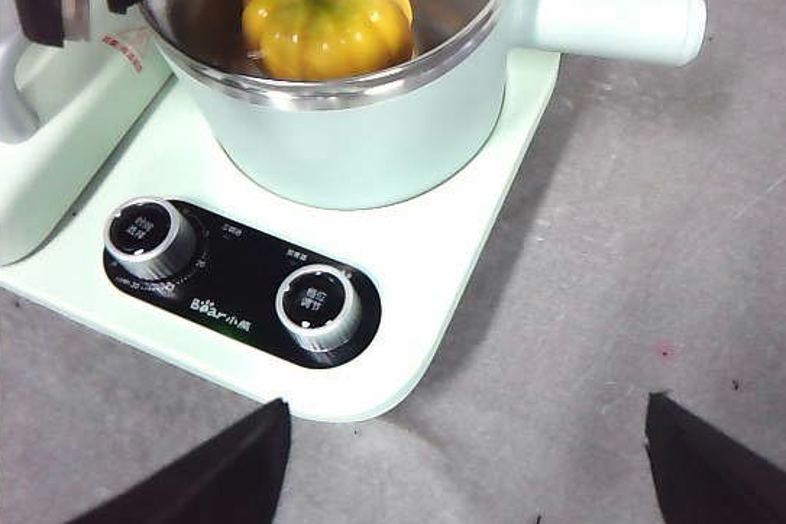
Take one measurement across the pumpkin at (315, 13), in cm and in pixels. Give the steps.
Actual size ≈ 8.0 cm
Edge pixels: (242, 23), (410, 2)
Apparent size = √((410 - 242)² + (23 - 2)²) = 169 px
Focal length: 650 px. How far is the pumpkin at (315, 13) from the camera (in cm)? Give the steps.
Distance from the camera = focal length × actual size / apparent size = 650 × 8.0 / 169 = 30.8 cm
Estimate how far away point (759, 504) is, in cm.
8.3
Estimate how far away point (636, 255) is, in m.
0.37
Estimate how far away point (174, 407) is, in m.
0.33
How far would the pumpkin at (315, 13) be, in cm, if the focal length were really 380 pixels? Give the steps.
Distance from the camera = focal length × actual size / apparent size = 380 × 8.0 / 169 = 18.0 cm
